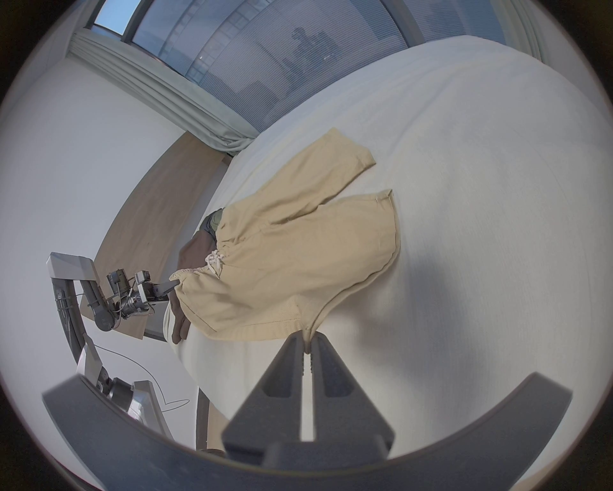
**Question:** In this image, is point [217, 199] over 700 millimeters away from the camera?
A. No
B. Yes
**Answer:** B

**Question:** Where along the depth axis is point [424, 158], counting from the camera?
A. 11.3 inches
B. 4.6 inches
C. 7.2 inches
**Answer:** C

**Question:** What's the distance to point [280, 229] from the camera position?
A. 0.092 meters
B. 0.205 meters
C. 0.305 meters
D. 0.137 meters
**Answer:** C

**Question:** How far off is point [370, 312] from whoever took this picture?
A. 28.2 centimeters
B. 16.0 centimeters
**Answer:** B

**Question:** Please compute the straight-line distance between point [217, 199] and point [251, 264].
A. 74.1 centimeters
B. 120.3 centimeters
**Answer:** A

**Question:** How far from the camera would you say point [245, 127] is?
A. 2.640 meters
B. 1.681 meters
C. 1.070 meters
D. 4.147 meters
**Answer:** C

